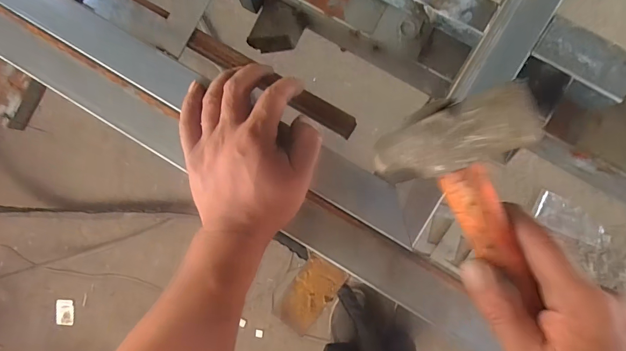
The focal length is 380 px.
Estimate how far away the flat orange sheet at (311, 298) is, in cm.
44.9
